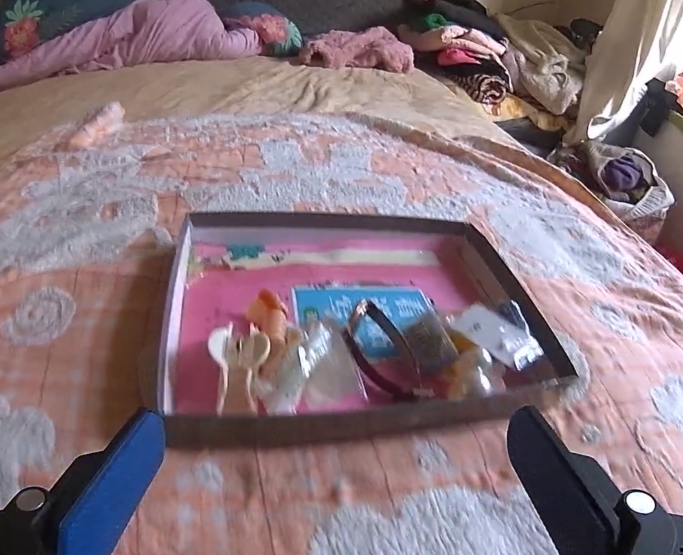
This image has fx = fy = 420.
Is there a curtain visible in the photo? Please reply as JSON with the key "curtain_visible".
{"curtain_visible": true}
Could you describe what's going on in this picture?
A shallow box with a pink interior sits on a bed covered with a peach and white patterned blanket, and it holds a wooden fork and spoon, a blue card or packet, a dark band and several clear plastic packets. Behind it are rumpled bedding and piles of clothes, with a curtain on the right. Two gripper fingers show at the bottom corners.
which one closer to camera, the point at (443,178) or the point at pixel (269,310)?
point at pixel (269,310)
At what distance from the camera does the point at (412,38) appear in cm?
169.4
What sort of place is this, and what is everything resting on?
A bedroom, on a bed
Would the point at (530,276) be farther from the viewpoint than the point at (200,485)? Yes or no?
Yes
Give the depth of the shallow dark-walled box at pixel (321,431) relative to the camera. (in cm)
24.6
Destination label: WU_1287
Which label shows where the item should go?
The item should go to WU_1287.
